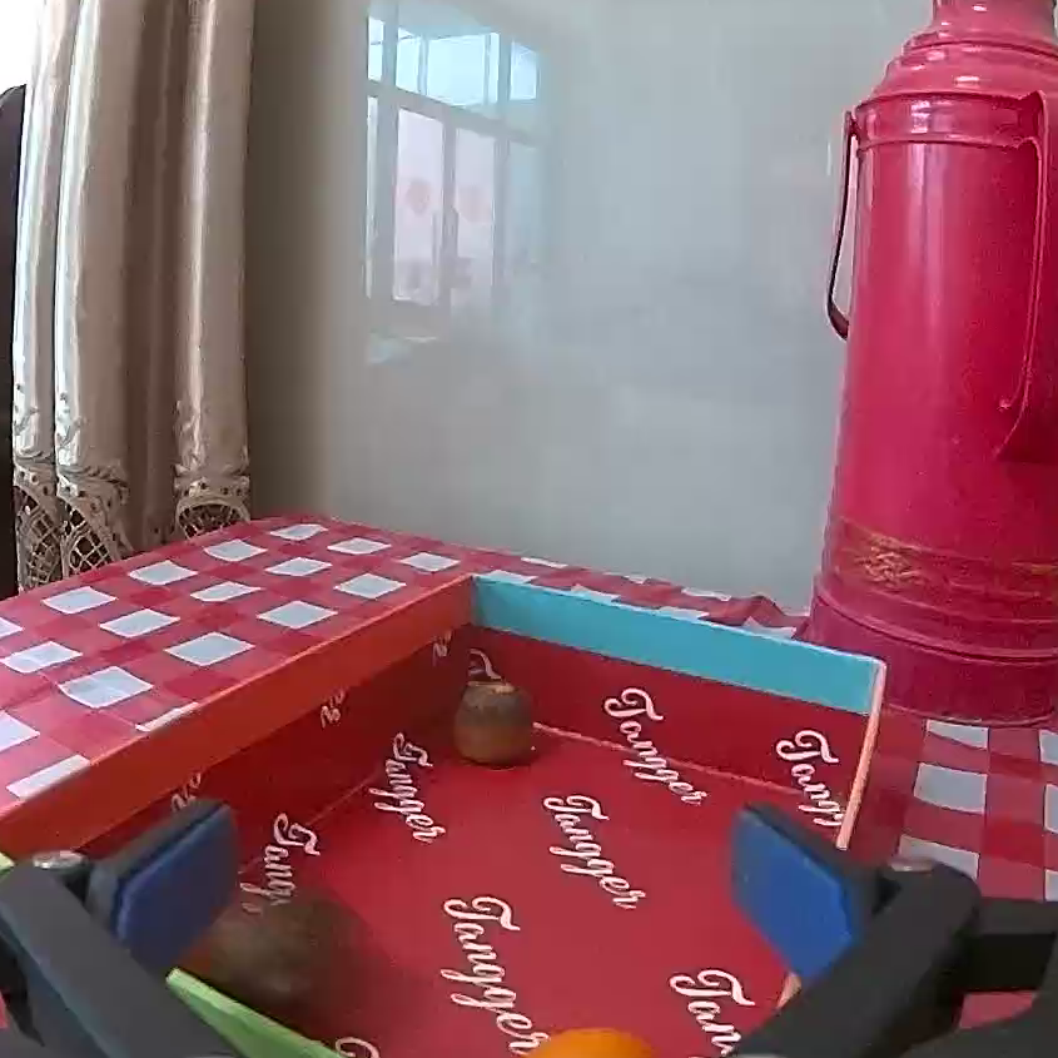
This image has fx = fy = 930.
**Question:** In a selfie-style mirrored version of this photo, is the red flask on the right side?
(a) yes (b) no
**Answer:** b

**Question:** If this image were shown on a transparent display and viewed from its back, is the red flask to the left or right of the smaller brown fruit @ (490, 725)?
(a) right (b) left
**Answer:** b

